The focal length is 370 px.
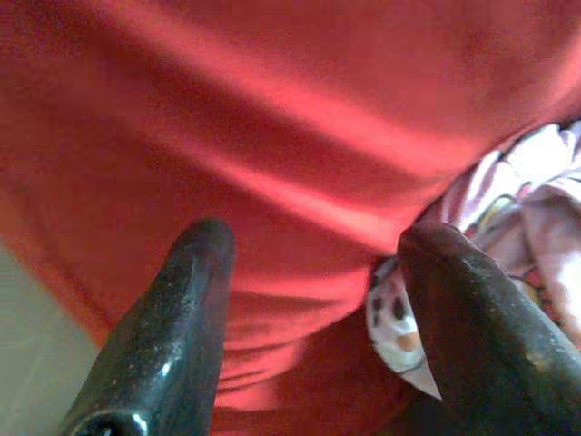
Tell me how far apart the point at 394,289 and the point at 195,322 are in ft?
1.002

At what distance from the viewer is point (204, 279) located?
7.0 cm

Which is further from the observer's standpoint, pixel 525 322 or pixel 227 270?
pixel 227 270

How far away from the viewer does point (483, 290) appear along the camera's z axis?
0.065 meters

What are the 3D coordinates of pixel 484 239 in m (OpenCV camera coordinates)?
(0.187, 0.021, 0.344)

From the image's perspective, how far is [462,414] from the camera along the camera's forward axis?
7.1 centimetres

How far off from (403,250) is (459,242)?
21 mm

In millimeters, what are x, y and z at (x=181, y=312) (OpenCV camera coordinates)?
(-19, 16, 62)

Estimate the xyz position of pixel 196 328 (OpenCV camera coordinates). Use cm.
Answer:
(-1.6, 1.9, 6.3)

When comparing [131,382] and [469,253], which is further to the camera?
[469,253]

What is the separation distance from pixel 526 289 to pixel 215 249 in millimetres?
322

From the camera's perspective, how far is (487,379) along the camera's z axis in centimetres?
6.2

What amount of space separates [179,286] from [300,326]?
229 millimetres

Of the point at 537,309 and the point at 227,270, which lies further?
the point at 227,270

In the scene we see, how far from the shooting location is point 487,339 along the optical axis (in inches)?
2.41

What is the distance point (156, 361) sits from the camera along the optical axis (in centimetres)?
5.6

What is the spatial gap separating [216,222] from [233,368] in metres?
0.230

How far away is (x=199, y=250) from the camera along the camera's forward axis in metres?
0.079

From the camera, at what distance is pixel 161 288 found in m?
0.067

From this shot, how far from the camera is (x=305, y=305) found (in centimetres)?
26.6
